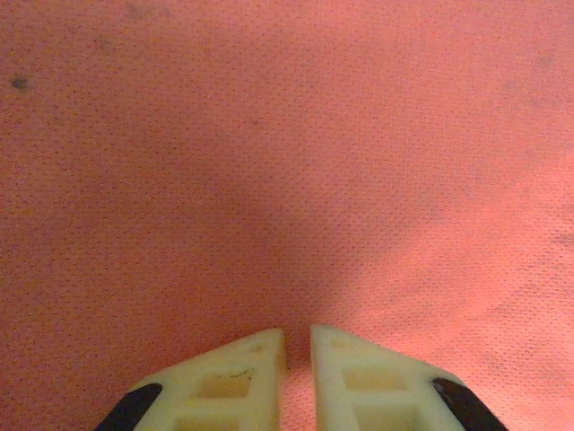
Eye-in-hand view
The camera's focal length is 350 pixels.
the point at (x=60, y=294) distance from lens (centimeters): 7.9
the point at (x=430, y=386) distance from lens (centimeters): 6.1
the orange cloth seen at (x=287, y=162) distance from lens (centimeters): 8.4
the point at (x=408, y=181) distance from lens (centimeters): 9.2
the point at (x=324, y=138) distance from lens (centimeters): 8.5
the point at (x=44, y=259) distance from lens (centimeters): 7.7
